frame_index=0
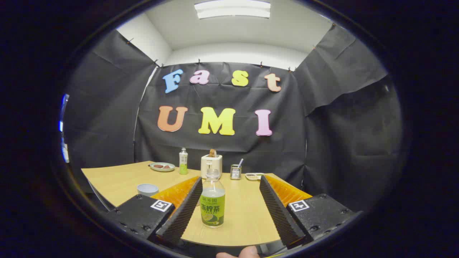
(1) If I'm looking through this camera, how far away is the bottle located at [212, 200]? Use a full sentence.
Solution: Relative to the camera, the bottle located at [212, 200] sits at a depth of 19.1 centimeters.
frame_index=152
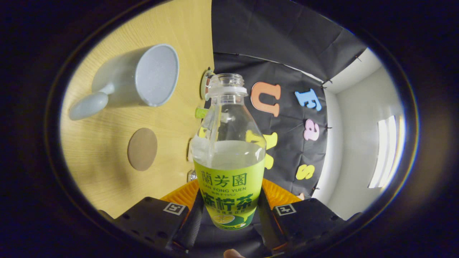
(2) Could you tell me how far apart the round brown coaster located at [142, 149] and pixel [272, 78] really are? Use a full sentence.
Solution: From the round brown coaster located at [142, 149] to pixel [272, 78] it is 110.7 centimeters.
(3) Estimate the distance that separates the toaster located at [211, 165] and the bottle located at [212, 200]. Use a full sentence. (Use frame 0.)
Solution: The vector from the toaster located at [211, 165] to the bottle located at [212, 200] has a length of 51.6 centimeters.
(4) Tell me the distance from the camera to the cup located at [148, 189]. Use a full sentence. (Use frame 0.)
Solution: The distance from the camera to the cup located at [148, 189] is 23.6 centimeters.
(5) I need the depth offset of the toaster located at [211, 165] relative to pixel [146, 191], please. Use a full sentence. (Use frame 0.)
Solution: The distance from the camera to the toaster located at [211, 165] minus the distance to pixel [146, 191] comes out to 47.1 centimeters.
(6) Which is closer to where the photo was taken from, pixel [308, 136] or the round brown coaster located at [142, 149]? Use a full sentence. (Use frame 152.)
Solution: Of pixel [308, 136] and the round brown coaster located at [142, 149], the shallower in depth is the round brown coaster located at [142, 149].
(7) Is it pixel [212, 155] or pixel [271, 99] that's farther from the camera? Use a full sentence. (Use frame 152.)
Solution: Ranking pixel [212, 155] and pixel [271, 99] by depth, the farther comes out as pixel [271, 99].
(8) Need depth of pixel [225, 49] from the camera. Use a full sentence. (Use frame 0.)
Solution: Pixel [225, 49] lies at roughly 133.1 centimeters from the camera.
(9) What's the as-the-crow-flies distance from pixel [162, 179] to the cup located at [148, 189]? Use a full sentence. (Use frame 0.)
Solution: Measured point to point, pixel [162, 179] and the cup located at [148, 189] are 34.4 centimeters apart.
